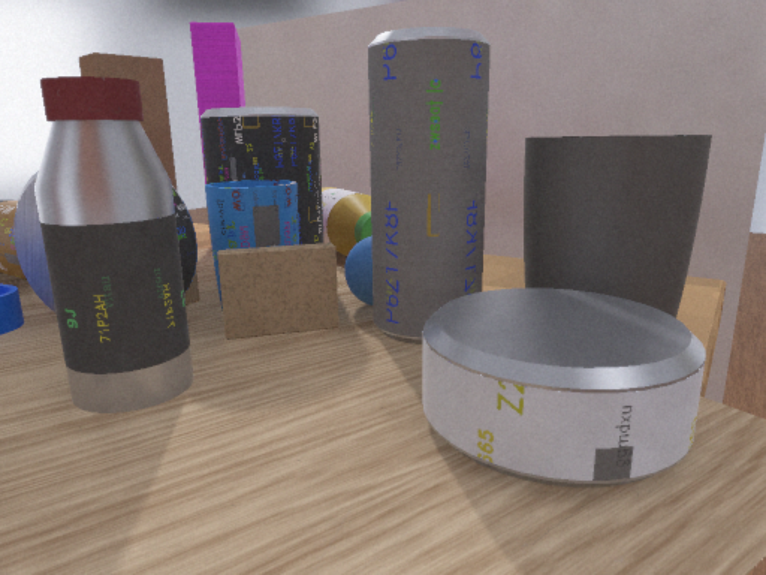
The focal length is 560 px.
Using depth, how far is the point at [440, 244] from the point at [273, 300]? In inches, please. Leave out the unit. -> 3.4
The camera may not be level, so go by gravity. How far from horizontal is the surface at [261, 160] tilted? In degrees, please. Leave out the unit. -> 90
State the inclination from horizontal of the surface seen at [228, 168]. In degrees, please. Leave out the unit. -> 90
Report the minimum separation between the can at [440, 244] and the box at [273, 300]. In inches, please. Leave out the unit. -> 0.7
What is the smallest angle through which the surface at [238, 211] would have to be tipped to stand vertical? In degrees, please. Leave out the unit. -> 1
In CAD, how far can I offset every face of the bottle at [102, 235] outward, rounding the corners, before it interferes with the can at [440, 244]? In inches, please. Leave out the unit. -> 3.4
